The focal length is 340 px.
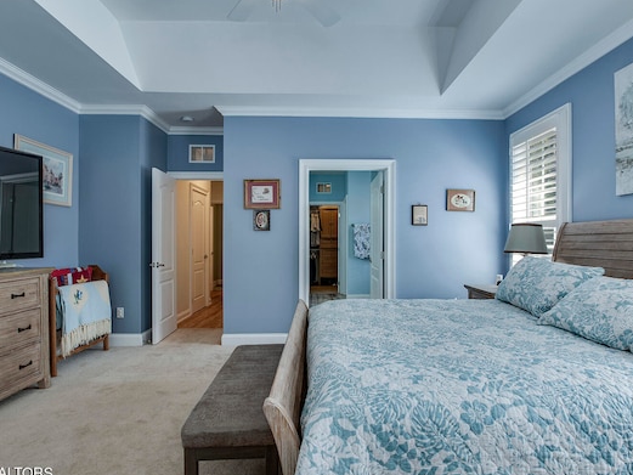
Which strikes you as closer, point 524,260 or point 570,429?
point 570,429

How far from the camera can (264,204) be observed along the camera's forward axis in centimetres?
375

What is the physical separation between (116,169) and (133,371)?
7.11 feet

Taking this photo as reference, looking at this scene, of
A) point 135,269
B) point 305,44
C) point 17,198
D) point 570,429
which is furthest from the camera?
point 135,269

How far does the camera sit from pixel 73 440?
205 centimetres

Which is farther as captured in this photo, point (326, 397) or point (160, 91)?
point (160, 91)

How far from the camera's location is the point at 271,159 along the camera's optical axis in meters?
3.77

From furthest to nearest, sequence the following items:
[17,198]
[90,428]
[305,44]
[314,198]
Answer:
1. [314,198]
2. [305,44]
3. [17,198]
4. [90,428]

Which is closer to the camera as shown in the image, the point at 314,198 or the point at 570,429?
the point at 570,429

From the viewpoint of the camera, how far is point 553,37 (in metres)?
2.32

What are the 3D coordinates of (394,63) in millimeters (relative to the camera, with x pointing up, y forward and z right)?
(1680, 3212, 758)

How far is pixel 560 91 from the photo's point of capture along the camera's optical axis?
2.82 meters

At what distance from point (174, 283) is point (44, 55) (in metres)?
2.65

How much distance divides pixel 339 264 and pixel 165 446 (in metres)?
5.56

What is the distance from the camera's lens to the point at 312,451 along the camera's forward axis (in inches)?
35.9

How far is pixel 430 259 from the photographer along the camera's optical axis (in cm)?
375

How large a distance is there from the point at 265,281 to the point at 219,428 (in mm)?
2517

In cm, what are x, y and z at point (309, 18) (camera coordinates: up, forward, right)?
(196, 301, -6)

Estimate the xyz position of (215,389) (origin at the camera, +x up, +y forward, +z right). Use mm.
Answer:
(-706, 1582, -465)

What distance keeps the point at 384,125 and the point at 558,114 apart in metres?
1.64

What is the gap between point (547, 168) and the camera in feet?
9.87

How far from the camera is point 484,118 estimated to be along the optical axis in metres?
3.73

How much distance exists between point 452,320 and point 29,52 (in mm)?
3694
